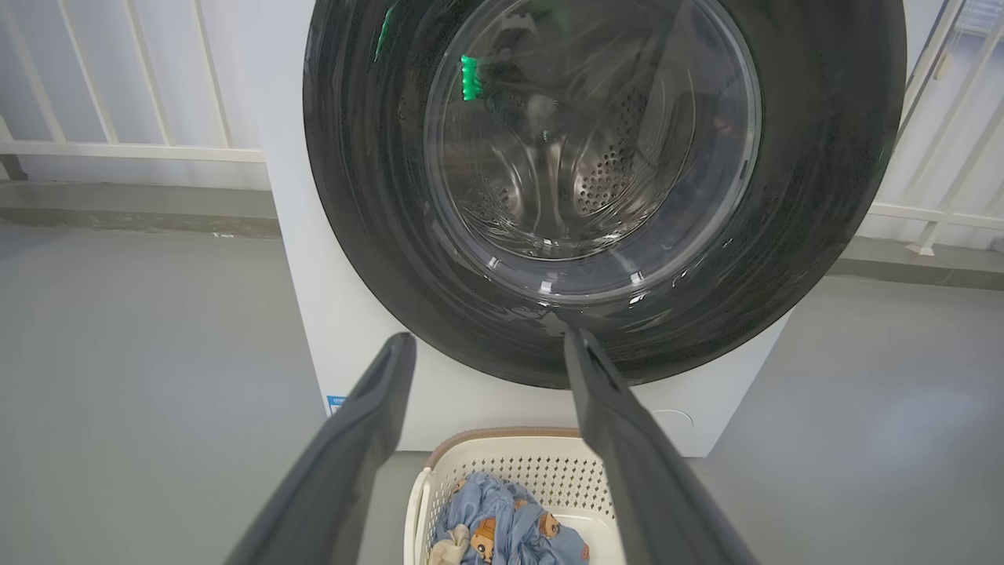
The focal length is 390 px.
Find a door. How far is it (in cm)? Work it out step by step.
Position in the image: (823, 197)
Opposite edges: (319, 194), (874, 194)
Size in pixels = 874 - 319 = 555 px
True size ≈ 44.6 cm
Distance from the camera = focal length * true size / size in pixels = 390 * 44.6 / 555 = 31.3 cm
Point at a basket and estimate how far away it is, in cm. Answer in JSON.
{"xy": [502, 447], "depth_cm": 48.3}
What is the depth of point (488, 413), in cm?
52.3
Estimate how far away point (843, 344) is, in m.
0.889
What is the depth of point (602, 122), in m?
0.369
